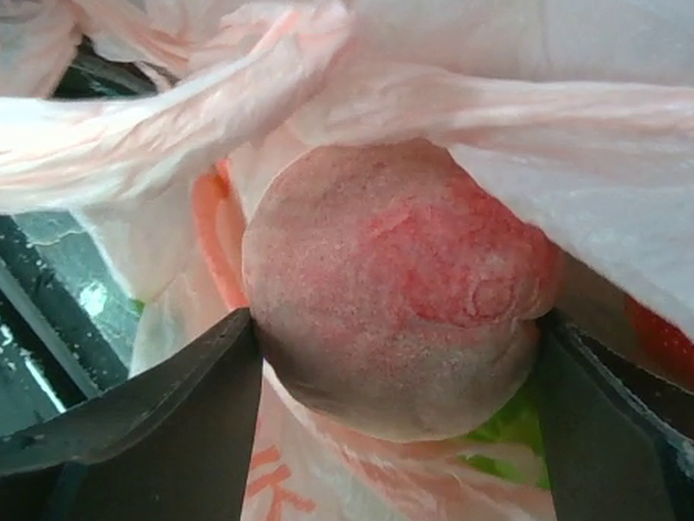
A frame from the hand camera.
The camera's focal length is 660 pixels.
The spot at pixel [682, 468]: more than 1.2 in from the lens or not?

yes

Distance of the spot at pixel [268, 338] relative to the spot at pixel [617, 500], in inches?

roughly 2.9 in

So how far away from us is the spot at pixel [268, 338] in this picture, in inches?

roughly 5.3 in

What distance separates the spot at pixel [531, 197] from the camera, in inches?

roughly 4.7 in

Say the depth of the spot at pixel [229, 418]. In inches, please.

roughly 4.7 in

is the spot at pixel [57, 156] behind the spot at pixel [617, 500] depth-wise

yes

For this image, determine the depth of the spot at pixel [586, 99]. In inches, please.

roughly 4.9 in

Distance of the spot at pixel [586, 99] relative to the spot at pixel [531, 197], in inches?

roughly 0.9 in

